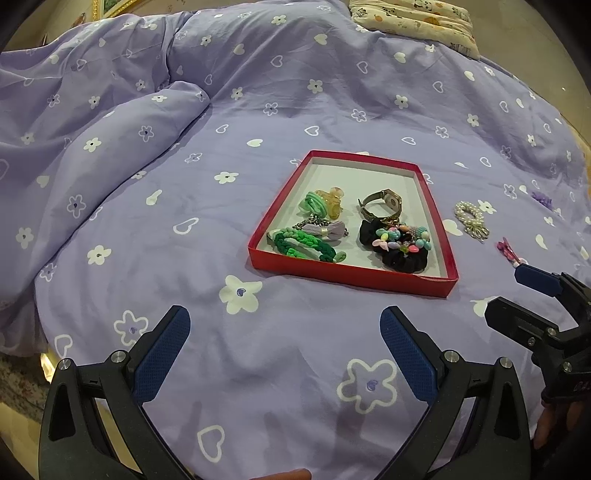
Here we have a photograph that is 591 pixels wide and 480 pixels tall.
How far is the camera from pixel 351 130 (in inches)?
19.25

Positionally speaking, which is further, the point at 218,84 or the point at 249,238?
the point at 218,84

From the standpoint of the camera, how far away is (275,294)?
206mm

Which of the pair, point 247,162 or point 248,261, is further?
point 247,162

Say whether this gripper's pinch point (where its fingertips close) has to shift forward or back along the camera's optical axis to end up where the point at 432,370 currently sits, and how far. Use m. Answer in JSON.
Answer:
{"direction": "back", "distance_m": 0.073}

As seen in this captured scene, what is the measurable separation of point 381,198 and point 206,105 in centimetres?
60.8

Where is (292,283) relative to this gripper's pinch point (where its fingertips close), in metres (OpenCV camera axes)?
(0.007, 0.003, 0.082)

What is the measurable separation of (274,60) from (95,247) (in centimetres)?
62.5

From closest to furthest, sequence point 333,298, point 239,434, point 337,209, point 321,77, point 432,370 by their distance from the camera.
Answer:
1. point 432,370
2. point 239,434
3. point 333,298
4. point 337,209
5. point 321,77

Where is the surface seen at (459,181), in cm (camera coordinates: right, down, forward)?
(35.2, -12.4, 34.8)

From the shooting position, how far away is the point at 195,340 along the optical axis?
7.26 inches

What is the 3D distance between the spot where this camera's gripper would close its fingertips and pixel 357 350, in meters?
0.070

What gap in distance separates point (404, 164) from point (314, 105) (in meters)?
0.297

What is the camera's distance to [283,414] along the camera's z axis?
13.0 centimetres

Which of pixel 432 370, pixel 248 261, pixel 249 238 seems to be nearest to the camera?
pixel 432 370

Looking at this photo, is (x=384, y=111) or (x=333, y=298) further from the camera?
(x=384, y=111)

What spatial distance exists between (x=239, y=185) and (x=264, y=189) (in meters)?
0.047

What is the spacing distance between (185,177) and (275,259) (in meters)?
0.298

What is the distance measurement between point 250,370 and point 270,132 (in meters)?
0.516

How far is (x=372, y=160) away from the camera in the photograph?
1.274 feet

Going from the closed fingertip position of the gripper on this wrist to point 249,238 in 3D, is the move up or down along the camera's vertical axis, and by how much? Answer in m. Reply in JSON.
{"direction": "up", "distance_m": 0.041}

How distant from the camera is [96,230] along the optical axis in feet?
0.961

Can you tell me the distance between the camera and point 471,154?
1.374ft

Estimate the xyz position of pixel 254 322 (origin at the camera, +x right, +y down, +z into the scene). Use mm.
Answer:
(-27, 69, 189)

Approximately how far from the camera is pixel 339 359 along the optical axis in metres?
0.145

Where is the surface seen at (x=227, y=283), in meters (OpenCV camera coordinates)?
(-0.055, 0.039, 0.213)

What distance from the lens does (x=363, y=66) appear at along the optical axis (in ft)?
1.467
